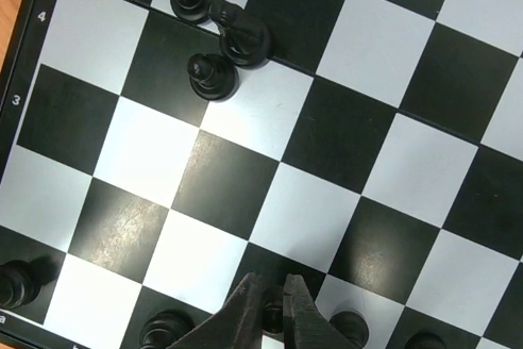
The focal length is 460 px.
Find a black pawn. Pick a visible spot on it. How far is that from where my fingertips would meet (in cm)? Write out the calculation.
Where the fingertips would meet: pixel (275, 286), depth ≈ 14.9 cm
Black pawn: pixel (212, 69), depth ≈ 15.3 cm
Ahead = object depth - fingertip depth = 15.3 - 14.9 = 0.4 cm
Right of the fingertips ≈ -2.1 cm
Down from the fingertips ≈ -7.2 cm
Straight-line distance = √(ahead² + right² + down²) = √(0.4² + (-2.1)² + (-7.2)²) = 7.5 cm
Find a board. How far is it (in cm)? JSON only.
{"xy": [471, 159], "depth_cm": 16.2}
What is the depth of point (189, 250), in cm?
17.2
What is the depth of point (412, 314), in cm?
17.1
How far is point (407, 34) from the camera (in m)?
0.158
